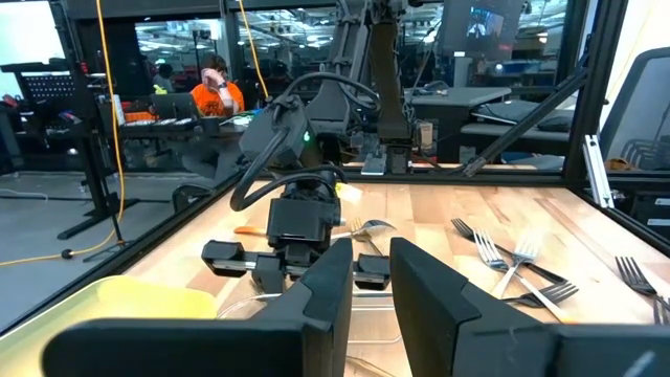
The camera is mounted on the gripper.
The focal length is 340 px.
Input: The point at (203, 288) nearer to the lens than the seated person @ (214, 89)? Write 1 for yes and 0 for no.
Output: 1
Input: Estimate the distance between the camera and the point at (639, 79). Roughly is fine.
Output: 102cm
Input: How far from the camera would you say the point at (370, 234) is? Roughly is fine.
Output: 52cm
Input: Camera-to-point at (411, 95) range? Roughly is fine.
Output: 115cm
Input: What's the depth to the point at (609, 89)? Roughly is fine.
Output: 66cm
